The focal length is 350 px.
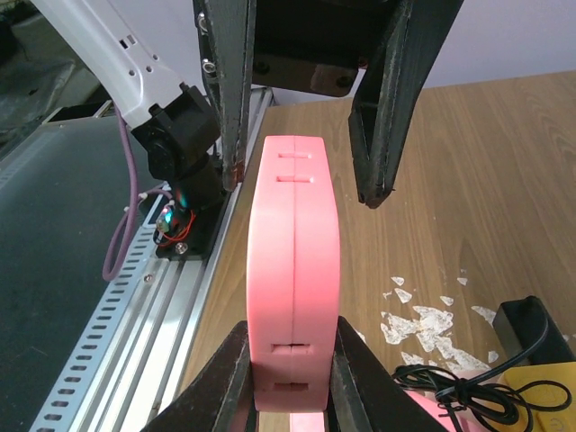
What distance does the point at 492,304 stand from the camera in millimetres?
309

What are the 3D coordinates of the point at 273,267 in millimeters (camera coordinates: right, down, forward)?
(-3, 9, 61)

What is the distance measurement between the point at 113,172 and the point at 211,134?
279 mm

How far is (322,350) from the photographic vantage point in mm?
66

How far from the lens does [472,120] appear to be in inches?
19.61

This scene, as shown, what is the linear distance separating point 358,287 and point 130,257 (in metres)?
0.283

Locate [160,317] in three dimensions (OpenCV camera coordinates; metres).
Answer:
(-0.136, 0.105, 0.369)

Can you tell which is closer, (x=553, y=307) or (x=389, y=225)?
(x=553, y=307)

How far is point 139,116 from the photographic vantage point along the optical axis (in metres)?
0.351

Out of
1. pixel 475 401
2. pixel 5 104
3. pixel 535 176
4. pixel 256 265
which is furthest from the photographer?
pixel 5 104

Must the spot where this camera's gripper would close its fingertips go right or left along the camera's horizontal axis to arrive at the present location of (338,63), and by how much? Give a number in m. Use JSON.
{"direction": "right", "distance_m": 0.022}

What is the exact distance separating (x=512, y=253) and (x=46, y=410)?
1.522 feet

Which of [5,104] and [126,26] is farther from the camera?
[5,104]

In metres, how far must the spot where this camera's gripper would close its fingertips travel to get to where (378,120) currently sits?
0.075

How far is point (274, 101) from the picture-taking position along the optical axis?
69.2 cm

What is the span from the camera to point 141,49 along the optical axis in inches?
13.51

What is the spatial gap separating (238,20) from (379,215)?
328 mm

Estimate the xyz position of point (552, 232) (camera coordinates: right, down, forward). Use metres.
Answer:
(0.262, 0.015, 0.347)

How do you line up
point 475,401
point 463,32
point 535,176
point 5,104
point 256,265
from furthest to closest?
point 5,104 > point 463,32 > point 535,176 > point 475,401 > point 256,265

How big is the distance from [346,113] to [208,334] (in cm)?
40.5

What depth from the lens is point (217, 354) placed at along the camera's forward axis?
0.071m

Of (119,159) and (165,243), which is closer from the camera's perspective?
(165,243)

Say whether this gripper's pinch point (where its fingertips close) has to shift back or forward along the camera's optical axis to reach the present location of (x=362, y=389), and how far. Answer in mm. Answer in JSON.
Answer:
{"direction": "back", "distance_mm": 38}

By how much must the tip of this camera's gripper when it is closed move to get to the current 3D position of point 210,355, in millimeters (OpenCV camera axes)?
(-75, 97, 233)

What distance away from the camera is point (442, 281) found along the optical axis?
1.096 feet

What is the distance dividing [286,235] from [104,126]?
2.556 feet

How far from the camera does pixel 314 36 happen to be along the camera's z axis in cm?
15.2
